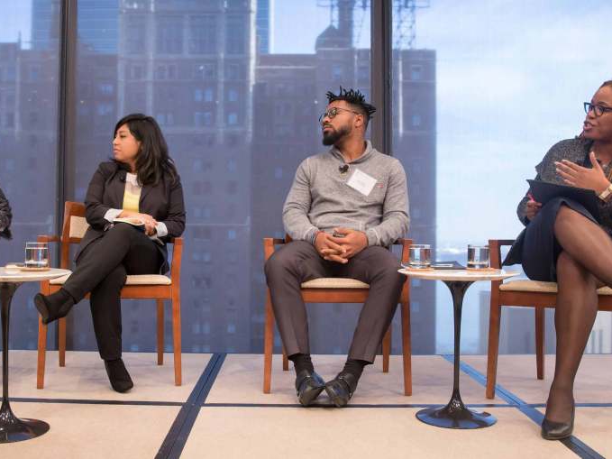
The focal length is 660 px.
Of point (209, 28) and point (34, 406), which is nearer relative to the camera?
point (34, 406)

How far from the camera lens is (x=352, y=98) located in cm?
318

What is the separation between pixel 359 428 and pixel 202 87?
2.34m

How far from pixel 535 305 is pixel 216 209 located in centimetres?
193

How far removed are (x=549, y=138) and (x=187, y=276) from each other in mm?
2214

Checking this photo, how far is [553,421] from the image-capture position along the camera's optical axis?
213 cm

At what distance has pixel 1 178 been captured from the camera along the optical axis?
368 cm

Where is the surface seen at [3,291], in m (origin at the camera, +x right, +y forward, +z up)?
(-0.94, 2.00, -0.19)

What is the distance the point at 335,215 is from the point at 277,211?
0.87 metres

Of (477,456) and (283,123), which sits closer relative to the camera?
(477,456)

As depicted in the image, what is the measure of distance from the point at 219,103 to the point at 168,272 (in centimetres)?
115

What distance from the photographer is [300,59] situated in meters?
3.86

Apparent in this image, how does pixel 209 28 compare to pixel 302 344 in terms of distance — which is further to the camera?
pixel 209 28

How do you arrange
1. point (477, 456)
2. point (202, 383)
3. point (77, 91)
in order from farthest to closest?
1. point (77, 91)
2. point (202, 383)
3. point (477, 456)

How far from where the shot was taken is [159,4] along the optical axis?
3816 mm

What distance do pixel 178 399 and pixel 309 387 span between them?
528mm

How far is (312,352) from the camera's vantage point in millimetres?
3772

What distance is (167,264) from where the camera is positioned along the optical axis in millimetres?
2982

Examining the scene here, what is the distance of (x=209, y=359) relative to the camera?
3393mm

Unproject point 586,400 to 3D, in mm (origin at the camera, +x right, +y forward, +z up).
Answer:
(1091, 2654, -668)

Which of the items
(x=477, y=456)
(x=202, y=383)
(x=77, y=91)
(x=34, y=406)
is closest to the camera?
(x=477, y=456)

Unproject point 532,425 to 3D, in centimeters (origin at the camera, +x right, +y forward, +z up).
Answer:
(76, 228, -66)

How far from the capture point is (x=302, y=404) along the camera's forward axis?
2421 millimetres
